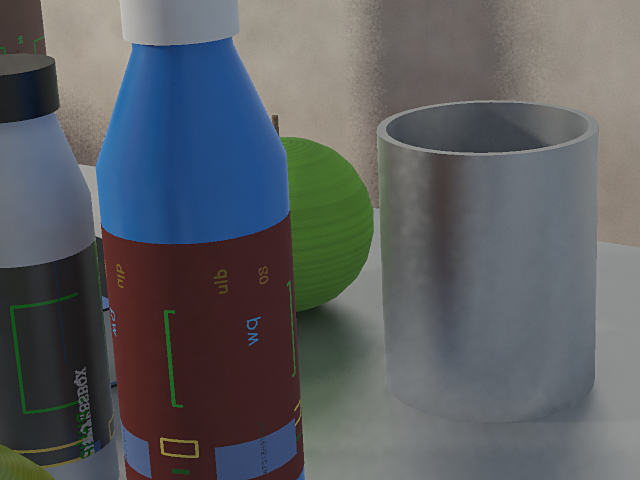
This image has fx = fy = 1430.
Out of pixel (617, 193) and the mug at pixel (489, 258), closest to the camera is the mug at pixel (489, 258).
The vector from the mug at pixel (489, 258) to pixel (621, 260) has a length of 17.2 centimeters.
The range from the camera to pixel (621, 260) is 59.7 centimeters.
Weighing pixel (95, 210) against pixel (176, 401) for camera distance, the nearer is pixel (176, 401).
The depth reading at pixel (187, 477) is 38.1 centimeters.
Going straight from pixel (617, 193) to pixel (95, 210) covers 28.0 centimeters.
